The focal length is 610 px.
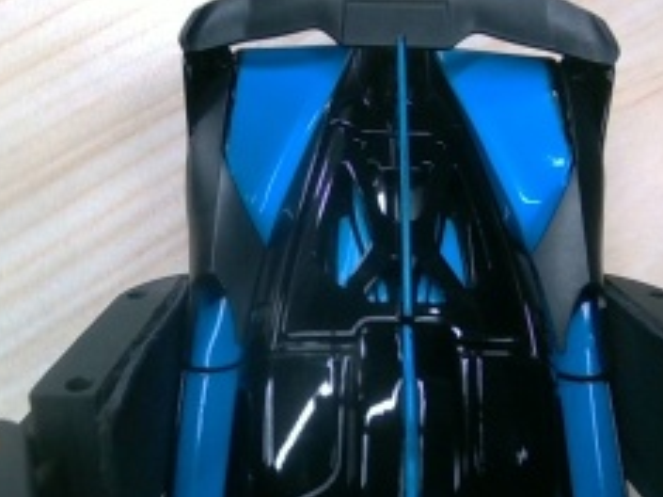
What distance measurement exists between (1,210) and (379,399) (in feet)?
0.30

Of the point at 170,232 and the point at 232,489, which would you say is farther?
the point at 170,232

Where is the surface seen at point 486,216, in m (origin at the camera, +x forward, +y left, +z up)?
(0.082, -0.021, 0.004)

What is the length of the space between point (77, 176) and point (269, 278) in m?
0.07

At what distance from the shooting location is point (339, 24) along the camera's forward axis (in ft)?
0.29

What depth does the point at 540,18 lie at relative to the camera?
0.293 ft

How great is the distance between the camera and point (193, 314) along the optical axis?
0.264ft

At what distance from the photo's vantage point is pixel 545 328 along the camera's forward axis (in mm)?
78

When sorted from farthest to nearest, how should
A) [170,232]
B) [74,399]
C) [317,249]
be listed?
[170,232]
[317,249]
[74,399]

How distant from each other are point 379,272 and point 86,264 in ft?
0.22

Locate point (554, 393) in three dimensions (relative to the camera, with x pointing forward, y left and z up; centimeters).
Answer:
(7.6, -2.8, -1.8)

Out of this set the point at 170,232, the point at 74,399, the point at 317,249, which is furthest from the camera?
the point at 170,232

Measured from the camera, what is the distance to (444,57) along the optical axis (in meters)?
0.09

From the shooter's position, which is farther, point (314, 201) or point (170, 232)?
point (170, 232)

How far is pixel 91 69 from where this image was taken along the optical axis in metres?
0.14

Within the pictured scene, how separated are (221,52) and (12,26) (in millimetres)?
81

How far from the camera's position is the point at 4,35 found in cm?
14.0

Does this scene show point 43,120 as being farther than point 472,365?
Yes

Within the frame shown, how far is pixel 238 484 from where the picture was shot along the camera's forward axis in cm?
7.3

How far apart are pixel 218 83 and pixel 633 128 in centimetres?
9.2

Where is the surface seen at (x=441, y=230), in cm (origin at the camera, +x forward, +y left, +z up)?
(8.2, -1.5, 0.2)

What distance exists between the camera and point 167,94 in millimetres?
134

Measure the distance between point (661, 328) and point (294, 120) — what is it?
2.12 inches
